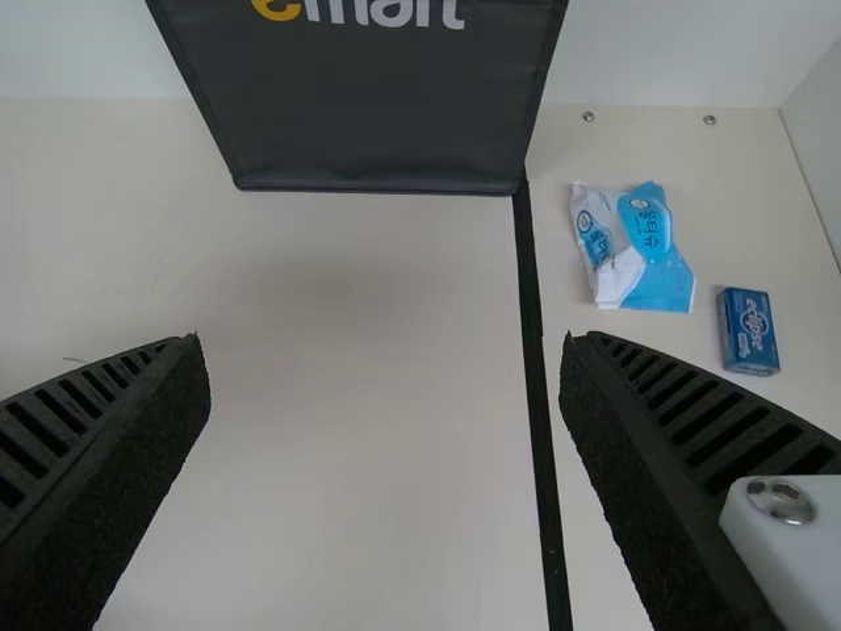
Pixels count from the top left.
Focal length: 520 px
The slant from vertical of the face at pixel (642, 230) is 81°.
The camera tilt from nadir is 25°.
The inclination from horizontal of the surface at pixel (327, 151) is 87°.
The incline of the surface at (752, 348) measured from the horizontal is 1°.
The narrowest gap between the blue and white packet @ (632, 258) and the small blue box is 1.5 in.
